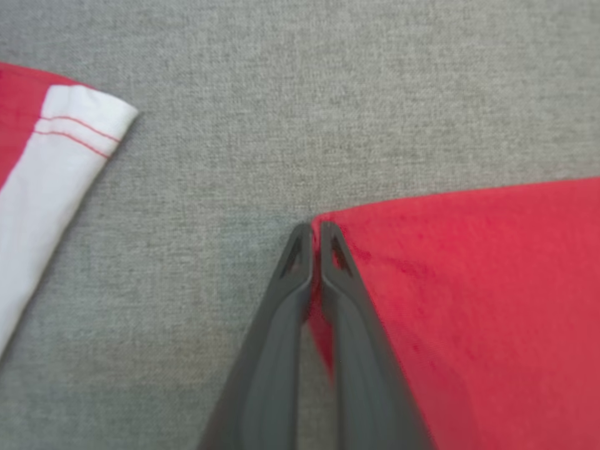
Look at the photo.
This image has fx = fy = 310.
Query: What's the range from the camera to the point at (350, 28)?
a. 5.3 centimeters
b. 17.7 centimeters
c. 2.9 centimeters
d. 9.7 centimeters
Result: d
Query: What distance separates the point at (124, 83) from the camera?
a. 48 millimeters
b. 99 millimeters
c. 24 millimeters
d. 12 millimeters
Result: b
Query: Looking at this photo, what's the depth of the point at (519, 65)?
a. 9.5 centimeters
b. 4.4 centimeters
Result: a
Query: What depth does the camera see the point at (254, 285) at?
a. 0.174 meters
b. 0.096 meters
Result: b
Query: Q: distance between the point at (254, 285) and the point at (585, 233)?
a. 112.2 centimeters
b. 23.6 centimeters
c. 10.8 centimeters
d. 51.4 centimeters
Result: c
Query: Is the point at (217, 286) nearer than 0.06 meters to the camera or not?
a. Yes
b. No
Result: b
